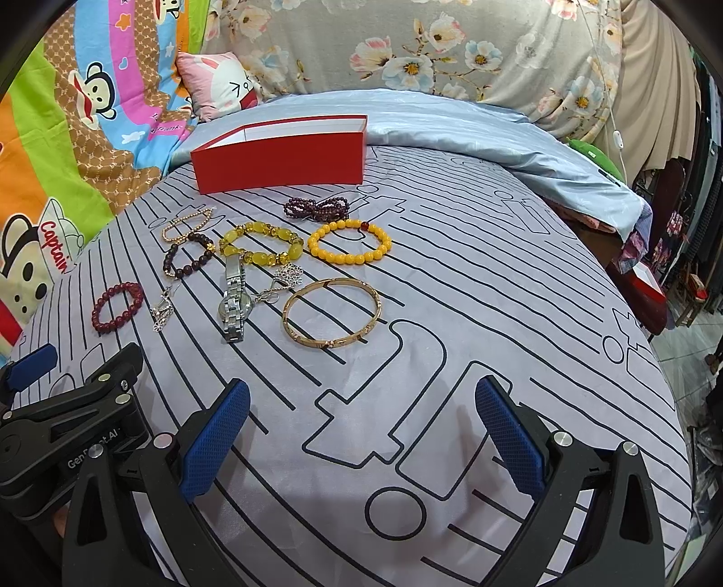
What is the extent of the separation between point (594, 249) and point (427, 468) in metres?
0.64

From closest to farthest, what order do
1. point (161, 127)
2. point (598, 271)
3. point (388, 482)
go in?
point (388, 482)
point (598, 271)
point (161, 127)

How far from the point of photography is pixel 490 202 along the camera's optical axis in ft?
0.95

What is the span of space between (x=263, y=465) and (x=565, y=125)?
4.761ft

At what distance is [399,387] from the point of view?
0.14m

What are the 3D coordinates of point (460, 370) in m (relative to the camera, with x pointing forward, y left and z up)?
(0.143, -0.053, -0.036)

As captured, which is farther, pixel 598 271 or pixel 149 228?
pixel 149 228

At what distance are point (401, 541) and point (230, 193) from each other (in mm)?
381

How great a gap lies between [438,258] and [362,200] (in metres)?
0.12

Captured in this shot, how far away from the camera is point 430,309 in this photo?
0.571ft

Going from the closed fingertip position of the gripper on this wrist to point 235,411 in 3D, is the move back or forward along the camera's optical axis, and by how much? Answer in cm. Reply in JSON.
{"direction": "back", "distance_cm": 3.2}

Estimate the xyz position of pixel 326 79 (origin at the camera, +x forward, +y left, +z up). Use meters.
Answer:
(0.924, 0.162, 0.977)

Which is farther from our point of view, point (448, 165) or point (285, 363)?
point (448, 165)

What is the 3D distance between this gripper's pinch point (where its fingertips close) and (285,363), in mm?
47

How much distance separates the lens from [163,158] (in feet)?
1.38

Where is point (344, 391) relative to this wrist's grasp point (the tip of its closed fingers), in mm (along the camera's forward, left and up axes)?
(6, 10, -7)

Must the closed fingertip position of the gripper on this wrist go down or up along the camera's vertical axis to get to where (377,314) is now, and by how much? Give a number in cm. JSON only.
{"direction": "up", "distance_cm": 3.0}

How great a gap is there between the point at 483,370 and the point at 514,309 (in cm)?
5.9

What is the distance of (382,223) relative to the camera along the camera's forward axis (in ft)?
0.81

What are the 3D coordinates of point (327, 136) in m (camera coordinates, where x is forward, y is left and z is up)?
(0.279, 0.040, 0.192)

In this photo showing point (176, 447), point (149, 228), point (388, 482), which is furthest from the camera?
point (149, 228)

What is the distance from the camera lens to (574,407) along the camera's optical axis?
0.396ft

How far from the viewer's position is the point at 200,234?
233 millimetres

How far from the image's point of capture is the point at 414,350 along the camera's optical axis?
0.15 metres

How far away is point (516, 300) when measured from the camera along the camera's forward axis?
0.18 meters

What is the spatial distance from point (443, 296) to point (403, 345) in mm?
50

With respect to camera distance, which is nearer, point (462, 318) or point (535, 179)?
point (462, 318)
